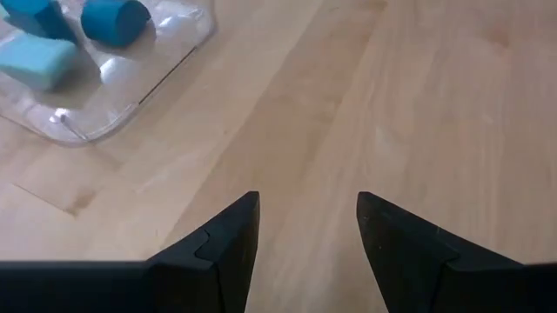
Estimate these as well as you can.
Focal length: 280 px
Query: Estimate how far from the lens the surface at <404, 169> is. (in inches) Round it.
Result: 6
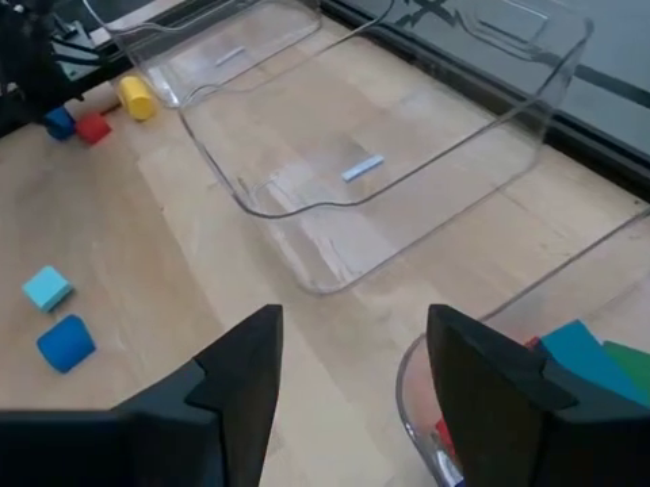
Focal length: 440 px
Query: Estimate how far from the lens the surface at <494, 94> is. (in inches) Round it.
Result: 15
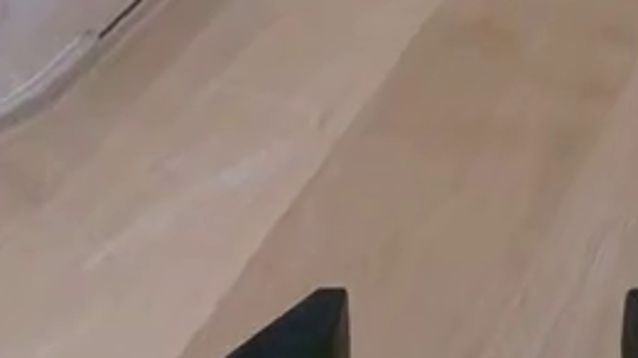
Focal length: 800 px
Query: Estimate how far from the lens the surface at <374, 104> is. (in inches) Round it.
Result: 7
